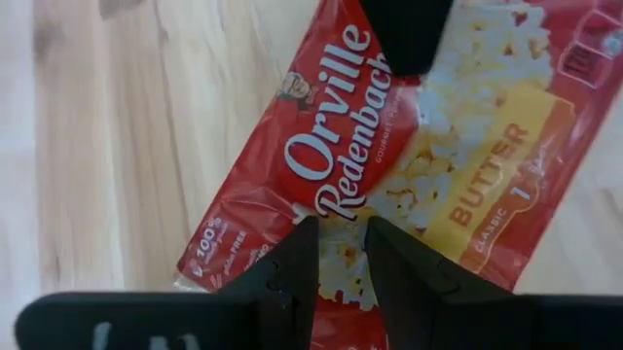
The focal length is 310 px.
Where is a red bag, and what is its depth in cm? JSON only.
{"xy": [444, 151], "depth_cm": 9.4}
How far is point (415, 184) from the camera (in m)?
0.096
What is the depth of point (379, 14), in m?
0.095
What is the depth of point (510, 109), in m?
0.092
